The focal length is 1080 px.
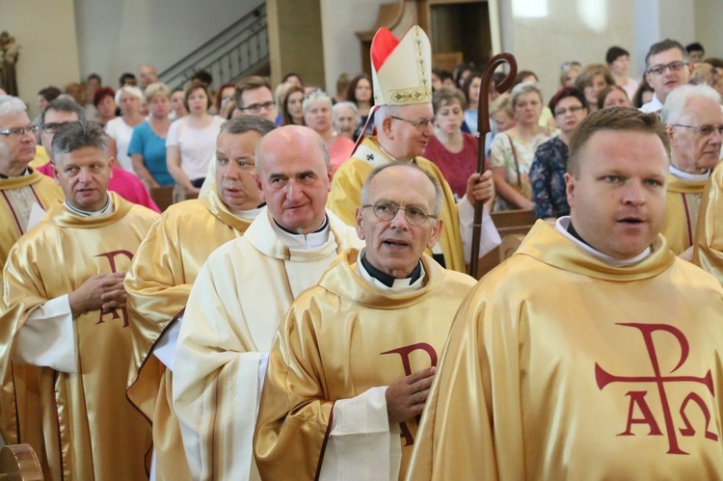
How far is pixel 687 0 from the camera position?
12055mm

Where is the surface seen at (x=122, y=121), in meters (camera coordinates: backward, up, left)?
(-9.83, 1.08, 2.18)

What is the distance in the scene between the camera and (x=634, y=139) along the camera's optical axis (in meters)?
2.67

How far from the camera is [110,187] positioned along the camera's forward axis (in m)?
6.08

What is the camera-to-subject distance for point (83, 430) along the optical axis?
4977 mm

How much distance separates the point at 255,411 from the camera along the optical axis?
11.8 feet

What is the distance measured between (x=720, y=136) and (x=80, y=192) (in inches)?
115

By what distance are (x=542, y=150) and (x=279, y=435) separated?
385 cm

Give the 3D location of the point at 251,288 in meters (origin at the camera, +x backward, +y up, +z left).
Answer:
(-3.82, -0.17, 0.39)

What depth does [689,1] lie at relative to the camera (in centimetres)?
1211

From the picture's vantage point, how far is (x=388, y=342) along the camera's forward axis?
3.31 m

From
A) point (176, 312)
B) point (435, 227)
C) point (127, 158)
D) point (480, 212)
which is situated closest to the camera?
point (435, 227)

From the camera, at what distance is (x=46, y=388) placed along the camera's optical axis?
197 inches

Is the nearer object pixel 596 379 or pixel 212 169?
pixel 596 379

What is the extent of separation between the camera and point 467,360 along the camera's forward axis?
8.63 feet

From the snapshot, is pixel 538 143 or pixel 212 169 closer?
pixel 212 169

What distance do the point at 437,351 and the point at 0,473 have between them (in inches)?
55.1

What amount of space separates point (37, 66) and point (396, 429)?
58.3 ft

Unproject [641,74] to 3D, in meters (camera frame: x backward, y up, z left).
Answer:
(-11.45, 1.77, -2.98)

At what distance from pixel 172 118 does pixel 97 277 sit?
6.71m

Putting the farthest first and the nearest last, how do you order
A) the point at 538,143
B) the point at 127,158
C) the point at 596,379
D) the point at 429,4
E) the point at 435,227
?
the point at 429,4 > the point at 127,158 > the point at 538,143 > the point at 435,227 > the point at 596,379

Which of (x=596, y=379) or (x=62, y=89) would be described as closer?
(x=596, y=379)

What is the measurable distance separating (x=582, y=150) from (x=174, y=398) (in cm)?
176
